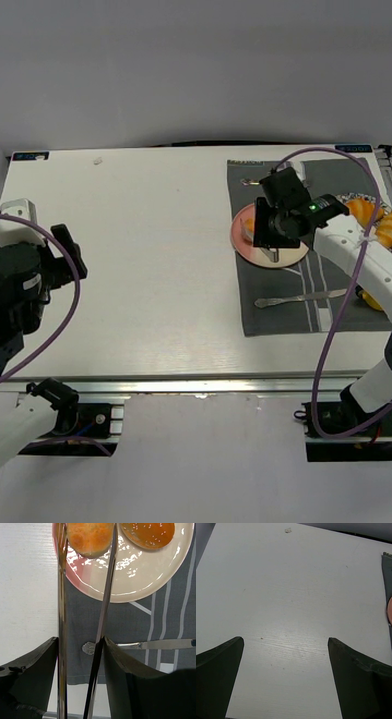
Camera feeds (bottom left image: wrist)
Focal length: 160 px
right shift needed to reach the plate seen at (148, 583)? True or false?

true

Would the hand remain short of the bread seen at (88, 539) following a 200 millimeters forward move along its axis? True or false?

false

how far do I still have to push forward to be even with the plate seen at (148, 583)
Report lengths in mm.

roughly 134 millimeters

